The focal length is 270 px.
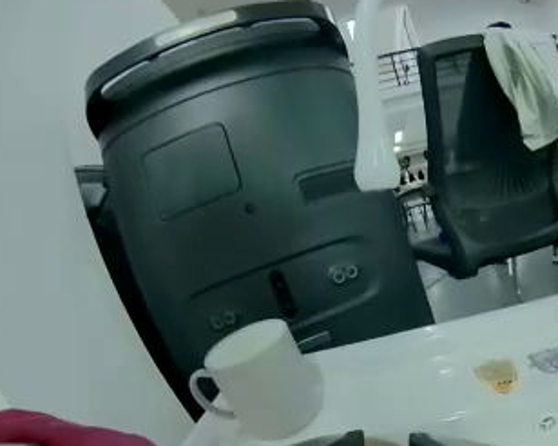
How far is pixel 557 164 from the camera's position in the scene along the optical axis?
0.590 m

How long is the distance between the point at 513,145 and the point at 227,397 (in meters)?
0.871

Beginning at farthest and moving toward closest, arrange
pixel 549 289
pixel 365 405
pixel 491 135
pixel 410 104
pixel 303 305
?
pixel 410 104, pixel 549 289, pixel 491 135, pixel 303 305, pixel 365 405

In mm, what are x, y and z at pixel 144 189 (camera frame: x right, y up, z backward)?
(-239, 64, -516)

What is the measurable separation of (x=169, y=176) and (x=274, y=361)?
1.293 ft

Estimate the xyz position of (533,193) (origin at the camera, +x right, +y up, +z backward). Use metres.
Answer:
(0.745, 0.144, -0.615)

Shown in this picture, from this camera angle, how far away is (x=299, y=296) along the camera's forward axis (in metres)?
0.487

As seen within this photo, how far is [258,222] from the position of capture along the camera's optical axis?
492 mm

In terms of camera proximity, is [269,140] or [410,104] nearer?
[269,140]

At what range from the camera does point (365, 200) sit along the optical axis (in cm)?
49.7

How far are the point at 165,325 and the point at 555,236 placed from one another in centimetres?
104.7

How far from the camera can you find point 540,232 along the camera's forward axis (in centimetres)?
56.8

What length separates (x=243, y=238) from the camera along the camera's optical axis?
493 mm

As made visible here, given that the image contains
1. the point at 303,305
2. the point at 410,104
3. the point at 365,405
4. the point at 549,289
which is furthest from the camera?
the point at 410,104

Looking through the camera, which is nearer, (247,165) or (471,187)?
(247,165)

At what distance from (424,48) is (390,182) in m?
0.599

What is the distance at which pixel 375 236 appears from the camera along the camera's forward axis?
0.493m

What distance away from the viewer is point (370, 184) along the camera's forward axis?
6.72 inches

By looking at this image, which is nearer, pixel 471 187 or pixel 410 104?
pixel 471 187

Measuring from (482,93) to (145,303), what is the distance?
0.885m

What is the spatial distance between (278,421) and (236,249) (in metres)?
0.315

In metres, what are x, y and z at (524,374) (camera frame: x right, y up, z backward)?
(0.207, -0.125, -0.147)

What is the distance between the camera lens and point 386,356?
25.0 cm
